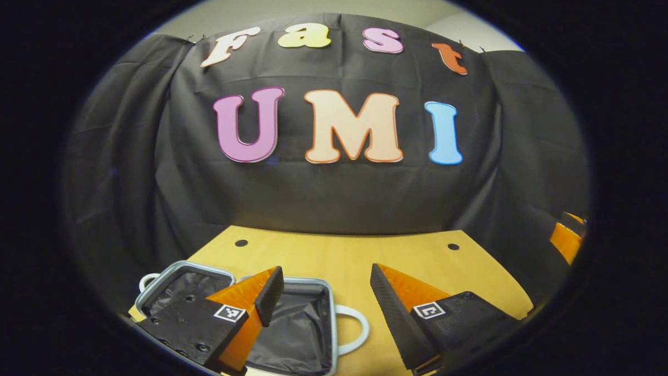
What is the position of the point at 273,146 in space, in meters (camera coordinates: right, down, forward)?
(-0.206, -0.164, 0.574)

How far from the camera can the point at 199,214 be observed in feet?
2.18

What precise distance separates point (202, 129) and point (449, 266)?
1077 millimetres

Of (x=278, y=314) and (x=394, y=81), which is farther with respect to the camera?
(x=394, y=81)

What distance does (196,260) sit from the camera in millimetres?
428

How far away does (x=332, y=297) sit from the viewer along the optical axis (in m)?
0.30

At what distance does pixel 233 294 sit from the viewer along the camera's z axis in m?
0.08

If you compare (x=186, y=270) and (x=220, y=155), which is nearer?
(x=186, y=270)

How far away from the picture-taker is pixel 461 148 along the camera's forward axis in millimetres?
562

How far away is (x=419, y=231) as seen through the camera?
0.67 m

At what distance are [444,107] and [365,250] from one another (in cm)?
67.2

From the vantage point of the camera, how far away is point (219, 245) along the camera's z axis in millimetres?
543

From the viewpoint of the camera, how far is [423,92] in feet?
1.65

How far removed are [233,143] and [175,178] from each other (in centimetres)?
38.9

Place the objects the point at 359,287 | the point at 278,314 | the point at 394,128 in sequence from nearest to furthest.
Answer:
the point at 278,314, the point at 359,287, the point at 394,128

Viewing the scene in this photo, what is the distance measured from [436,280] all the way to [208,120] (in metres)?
1.02

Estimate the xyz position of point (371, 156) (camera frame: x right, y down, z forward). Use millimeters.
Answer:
(126, -121, 588)

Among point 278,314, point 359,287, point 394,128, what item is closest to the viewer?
point 278,314

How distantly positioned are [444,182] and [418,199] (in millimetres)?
137

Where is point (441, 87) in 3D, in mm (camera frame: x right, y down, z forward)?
(418, -435, 485)

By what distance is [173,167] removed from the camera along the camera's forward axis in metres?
0.57

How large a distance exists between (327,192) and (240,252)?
15.76 inches

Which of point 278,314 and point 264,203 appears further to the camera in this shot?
point 264,203
